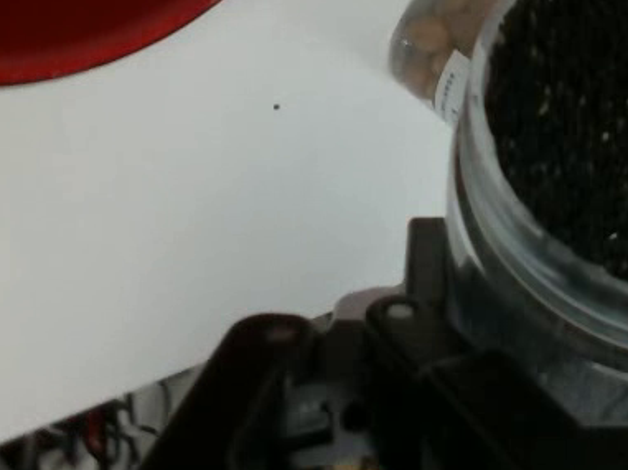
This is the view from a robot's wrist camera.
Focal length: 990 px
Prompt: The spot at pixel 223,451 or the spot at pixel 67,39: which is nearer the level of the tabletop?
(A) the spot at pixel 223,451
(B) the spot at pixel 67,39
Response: B

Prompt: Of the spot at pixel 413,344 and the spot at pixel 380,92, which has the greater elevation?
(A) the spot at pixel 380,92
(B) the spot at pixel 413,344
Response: B

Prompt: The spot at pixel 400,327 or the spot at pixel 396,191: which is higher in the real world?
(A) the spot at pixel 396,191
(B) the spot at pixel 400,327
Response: B

